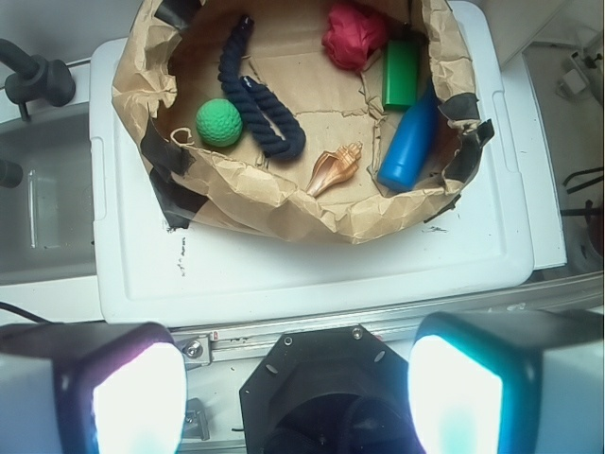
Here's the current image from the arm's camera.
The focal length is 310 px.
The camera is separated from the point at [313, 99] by 30.6 cm.
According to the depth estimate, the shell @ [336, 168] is 28.7 cm from the camera.
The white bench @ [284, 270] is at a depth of 29.0 cm.
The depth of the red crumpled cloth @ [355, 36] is 27.3 cm.
